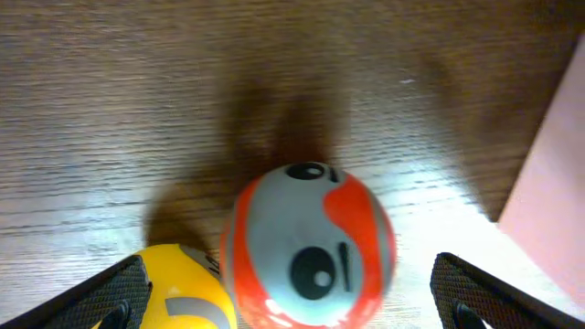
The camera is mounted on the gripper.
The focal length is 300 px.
> What depth does the camera see the spot at pixel column 431, row 258 at?
6.0 in
> Work out how far the spot at pixel column 555, row 106 is from the camera's viewpoint.
4.4 in
> distance the spot at pixel column 232, row 222 and the spot at pixel column 59, row 269
4.6 in
> How far is the spot at pixel column 431, row 258 from the spot at pixel column 345, row 159?
3.0 in
> The spot at pixel column 228, row 136 — depth?
4.6 in
> Could you estimate how far the spot at pixel column 232, row 222 is from the camera?
3.6 in
> How far away does the spot at pixel column 59, row 269 sit from the point where this was shot?
5.7 in
